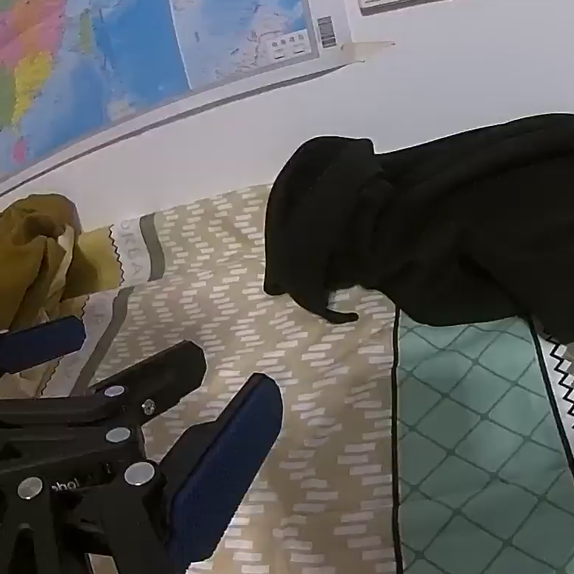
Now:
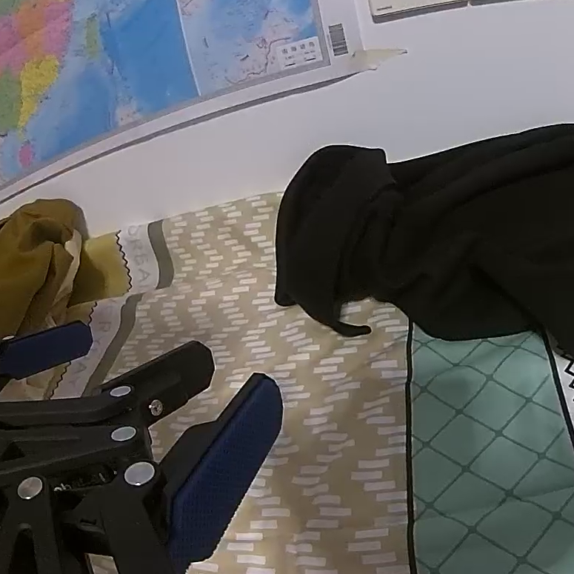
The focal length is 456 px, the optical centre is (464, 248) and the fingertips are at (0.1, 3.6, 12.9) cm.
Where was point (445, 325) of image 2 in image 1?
[434, 312]
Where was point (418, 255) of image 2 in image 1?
[407, 243]
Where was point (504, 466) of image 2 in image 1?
[490, 449]
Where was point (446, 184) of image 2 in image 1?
[436, 174]
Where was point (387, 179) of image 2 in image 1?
[376, 169]
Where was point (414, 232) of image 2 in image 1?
[403, 222]
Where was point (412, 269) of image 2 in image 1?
[400, 257]
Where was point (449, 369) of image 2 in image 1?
[435, 354]
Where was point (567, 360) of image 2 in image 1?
[552, 344]
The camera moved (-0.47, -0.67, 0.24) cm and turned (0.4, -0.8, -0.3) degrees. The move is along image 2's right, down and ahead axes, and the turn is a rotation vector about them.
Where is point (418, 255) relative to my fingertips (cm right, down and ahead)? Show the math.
Same point in image 1: (407, 243)
Lens distortion: small
With the camera's turn undone = (407, 243) rotated by (-0.4, 0.8, 0.3) degrees = (413, 246)
Shift in y = 246 − 255 = -9 px, too small to triangulate
Depth by eye ≈ 32.5 cm
Right of the camera = (x − centre x) × depth ÷ focal length = (418 − 464) × 32.5 ÷ 456 = -3.3 cm
Down from the camera = (y − centre y) × depth ÷ focal length = (255 − 248) × 32.5 ÷ 456 = 0.5 cm
Offset = (right, down, depth) − fingertips = (-3.3, 0.5, 32.5) − (0.1, 3.6, 12.9) = (-3.4, -3.1, 19.6) cm
Between the fingers? no
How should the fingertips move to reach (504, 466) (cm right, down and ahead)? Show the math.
Same point in image 1: (490, 449)
Lens distortion: too large to triangulate
Depth by eye ≈ 20.0 cm
Right of the camera ≈ 1.9 cm
Down from the camera ≈ 10.4 cm
Offset = (right, down, depth) − fingertips = (1.9, 10.4, 20.0) − (0.1, 3.6, 12.9) = (1.8, 6.8, 7.1) cm
Between the fingers? no
